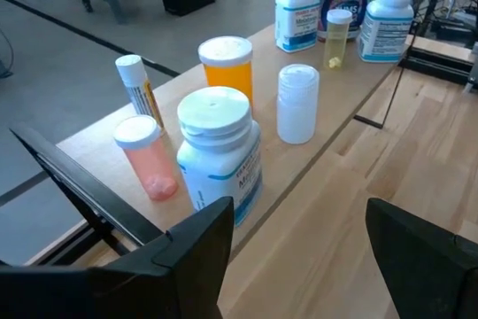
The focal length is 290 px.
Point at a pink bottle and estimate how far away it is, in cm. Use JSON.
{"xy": [147, 159], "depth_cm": 18.4}
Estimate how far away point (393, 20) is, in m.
0.32
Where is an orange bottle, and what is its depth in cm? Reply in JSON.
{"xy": [227, 65], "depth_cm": 23.4}
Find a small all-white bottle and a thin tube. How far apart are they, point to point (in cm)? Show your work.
Small all-white bottle: pixel (296, 105), depth ~ 22.7 cm
Thin tube: pixel (136, 81), depth ~ 21.9 cm
Gap in the image plane ~ 12.5 cm
Depth gap = 22.7 - 21.9 = 0.8 cm
Total distance = sqrt(gap in the image plane**2 + depth gap**2) = sqrt(12.5**2 + 0.8**2) = 12.5 cm
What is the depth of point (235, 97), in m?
0.16
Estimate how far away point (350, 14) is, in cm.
31.2
